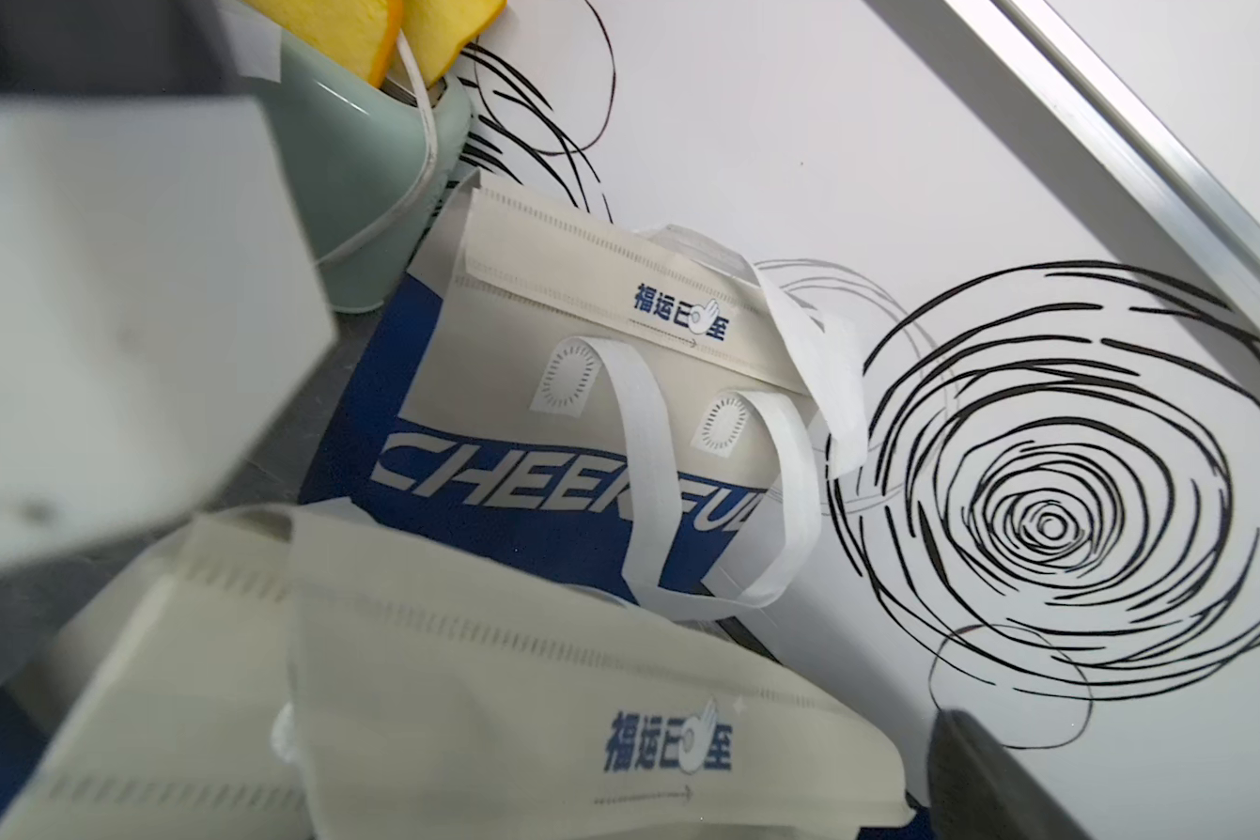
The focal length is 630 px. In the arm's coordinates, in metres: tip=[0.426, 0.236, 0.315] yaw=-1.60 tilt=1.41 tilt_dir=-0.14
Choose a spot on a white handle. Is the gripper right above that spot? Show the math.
White handle: at (633, 382)
Spot straight below the gripper: (602, 815)
Error right in the picture ≈ 0.004 m
Error up in the picture ≈ 0.143 m
Picture right, in the arm's axes = (cos(yaw), sin(yaw)) = (cos(-1.60), sin(-1.60)) = (-0.029, -1.000)
Picture up, in the arm's axes = (-sin(yaw), cos(yaw)) = (1.000, -0.029)
Move = error right × picture right + error up × picture up = 0.004 × (-0.029, -1.000) + 0.143 × (1.000, -0.029) = (0.143, -0.008) m
New position = tip + move = (0.426, 0.236) + (0.143, -0.008) = (0.569, 0.228) m
Length of the move = √(0.143² + (-0.008)²) = 0.143 m
Lined up (within 0.02 m)? 0.143 ≥ 0.02, so no
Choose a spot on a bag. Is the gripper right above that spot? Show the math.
Bag: at (577, 406)
Spot straight below the gripper: (602, 815)
Error right in the picture ≈ -0.005 m
Error up in the picture ≈ 0.157 m
Picture right, in the arm's axes = (cos(yaw), sin(yaw)) = (cos(-1.60), sin(-1.60)) = (-0.029, -1.000)
Picture up, in the arm's axes = (-sin(yaw), cos(yaw)) = (1.000, -0.029)
Move = error right × picture right + error up × picture up = -0.005 × (-0.029, -1.000) + 0.157 × (1.000, -0.029) = (0.157, 0.000) m
New position = tip + move = (0.426, 0.236) + (0.157, 0.000) = (0.583, 0.236) m
Length of the move = √(0.157² + 0.000²) = 0.157 m
Lined up (within 0.02 m)? 0.157 ≥ 0.02, so no
